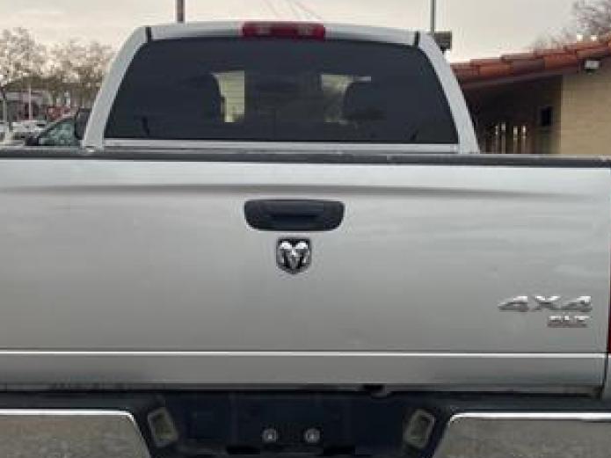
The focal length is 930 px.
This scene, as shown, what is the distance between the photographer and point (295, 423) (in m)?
2.59

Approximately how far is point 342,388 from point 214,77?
1993 mm

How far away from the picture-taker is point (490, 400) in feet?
8.38

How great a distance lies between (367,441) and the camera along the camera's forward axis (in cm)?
261

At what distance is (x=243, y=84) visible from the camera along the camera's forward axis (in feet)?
13.7

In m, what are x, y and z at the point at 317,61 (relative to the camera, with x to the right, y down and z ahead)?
(0.06, -0.77, 4.27)

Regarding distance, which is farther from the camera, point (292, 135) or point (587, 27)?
point (587, 27)

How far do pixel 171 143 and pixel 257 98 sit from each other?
0.47 meters

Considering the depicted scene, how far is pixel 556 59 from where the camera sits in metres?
12.2

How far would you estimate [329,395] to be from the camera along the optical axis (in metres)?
2.60

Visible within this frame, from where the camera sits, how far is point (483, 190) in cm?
253

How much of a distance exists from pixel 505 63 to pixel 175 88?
9.14 meters

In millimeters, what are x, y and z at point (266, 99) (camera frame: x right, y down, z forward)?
(-173, -582, 4197)

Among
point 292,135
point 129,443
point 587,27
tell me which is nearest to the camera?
point 129,443

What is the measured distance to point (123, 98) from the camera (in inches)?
161

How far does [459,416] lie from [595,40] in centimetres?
1081

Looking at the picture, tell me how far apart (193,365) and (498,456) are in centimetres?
87

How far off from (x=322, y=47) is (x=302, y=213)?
6.31ft

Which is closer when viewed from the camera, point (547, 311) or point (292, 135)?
point (547, 311)

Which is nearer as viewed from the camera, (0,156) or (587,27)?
(0,156)

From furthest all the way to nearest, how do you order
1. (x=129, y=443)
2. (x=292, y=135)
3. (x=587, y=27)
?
1. (x=587, y=27)
2. (x=292, y=135)
3. (x=129, y=443)

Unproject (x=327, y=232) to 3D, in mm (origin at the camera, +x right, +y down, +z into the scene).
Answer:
(60, 10, 2515)

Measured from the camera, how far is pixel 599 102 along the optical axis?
12.4 m
